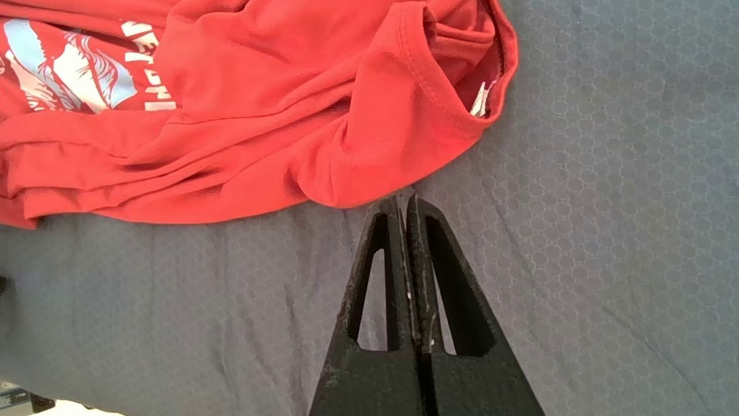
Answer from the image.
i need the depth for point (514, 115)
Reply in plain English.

The camera sees point (514, 115) at a depth of 24.7 cm.

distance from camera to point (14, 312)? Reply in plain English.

Relative to the camera, point (14, 312) sits at a depth of 35.3 cm.

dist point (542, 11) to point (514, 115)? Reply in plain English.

The distance of point (542, 11) from point (514, 115) is about 5.7 cm.

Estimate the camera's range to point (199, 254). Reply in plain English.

From the lens, point (199, 254) is about 29.7 cm away.

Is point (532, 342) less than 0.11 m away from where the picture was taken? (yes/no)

no

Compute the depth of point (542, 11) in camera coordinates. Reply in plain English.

The range from the camera to point (542, 11) is 24.7 cm.

